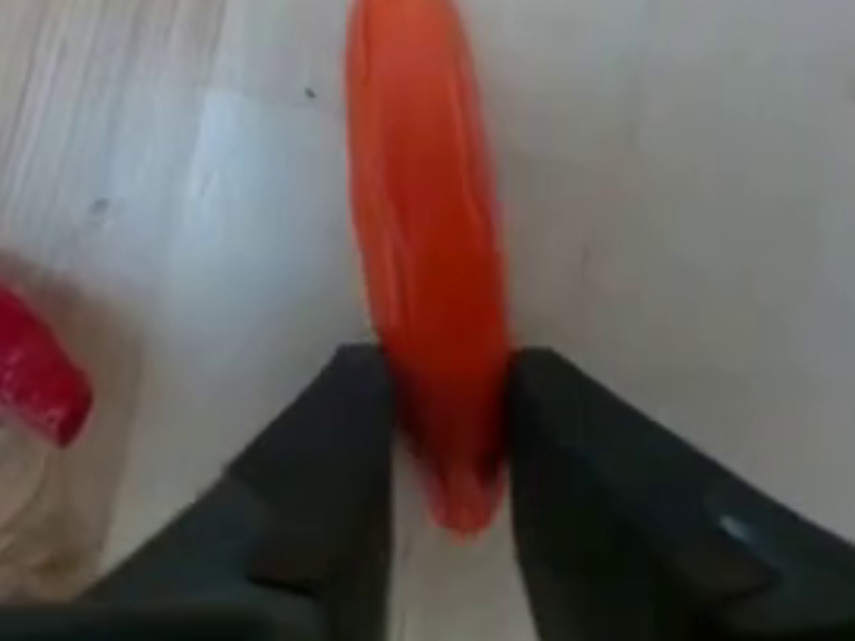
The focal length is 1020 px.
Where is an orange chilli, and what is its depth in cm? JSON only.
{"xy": [425, 262], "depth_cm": 9.9}
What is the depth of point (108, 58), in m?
0.107
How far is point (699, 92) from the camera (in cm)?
10.5
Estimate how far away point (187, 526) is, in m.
0.069
